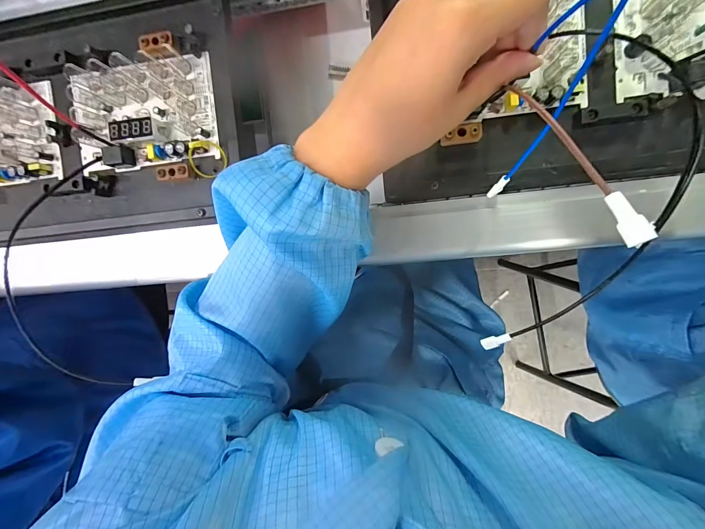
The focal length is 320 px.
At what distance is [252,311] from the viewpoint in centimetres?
21.4

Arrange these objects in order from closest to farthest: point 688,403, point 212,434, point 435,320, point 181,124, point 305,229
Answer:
point 305,229 → point 212,434 → point 688,403 → point 181,124 → point 435,320

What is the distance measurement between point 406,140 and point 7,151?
1.208 ft

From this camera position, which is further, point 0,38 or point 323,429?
point 0,38

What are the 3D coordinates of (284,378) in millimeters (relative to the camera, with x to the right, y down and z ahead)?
(-59, 99, 279)

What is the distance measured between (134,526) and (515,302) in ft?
3.390

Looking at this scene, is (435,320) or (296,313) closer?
(296,313)

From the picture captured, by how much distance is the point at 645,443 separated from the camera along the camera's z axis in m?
0.236

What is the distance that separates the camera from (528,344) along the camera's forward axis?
1002 mm

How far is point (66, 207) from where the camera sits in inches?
12.14

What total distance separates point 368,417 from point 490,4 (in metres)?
0.248

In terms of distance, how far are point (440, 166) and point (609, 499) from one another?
23.5 cm

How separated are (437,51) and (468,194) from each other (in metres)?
0.141

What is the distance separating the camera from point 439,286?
1.568 ft

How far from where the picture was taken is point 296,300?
0.754ft

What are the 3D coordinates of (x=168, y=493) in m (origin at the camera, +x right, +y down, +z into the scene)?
(-0.099, 0.124, 0.173)

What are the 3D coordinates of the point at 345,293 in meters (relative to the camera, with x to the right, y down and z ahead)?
(-0.005, 0.020, 0.220)

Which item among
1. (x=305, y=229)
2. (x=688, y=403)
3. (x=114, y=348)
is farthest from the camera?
(x=114, y=348)

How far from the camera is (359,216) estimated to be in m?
0.187

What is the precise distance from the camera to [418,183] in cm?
26.7

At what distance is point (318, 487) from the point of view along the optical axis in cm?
17.3

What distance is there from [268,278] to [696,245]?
55.0cm

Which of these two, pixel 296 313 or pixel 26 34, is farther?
pixel 26 34
